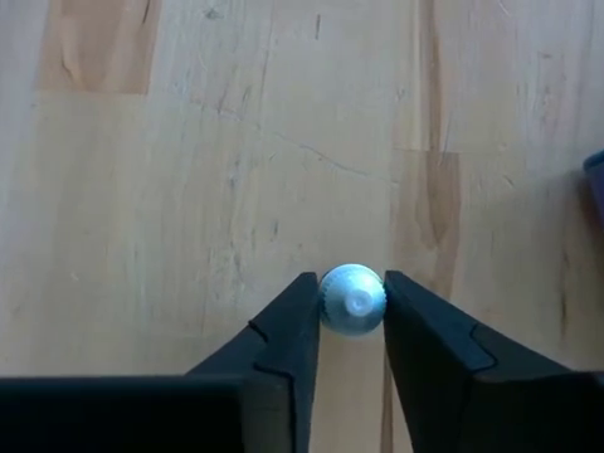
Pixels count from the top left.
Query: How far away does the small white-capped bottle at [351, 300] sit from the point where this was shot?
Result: 91 millimeters.
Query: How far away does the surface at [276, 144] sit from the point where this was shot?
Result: 139 millimeters.
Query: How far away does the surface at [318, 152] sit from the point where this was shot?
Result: 137 millimeters.
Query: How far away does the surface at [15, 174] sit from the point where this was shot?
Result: 144 millimeters.
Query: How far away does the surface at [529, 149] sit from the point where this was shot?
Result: 132 millimeters.
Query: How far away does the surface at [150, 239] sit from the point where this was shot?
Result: 137 millimeters.
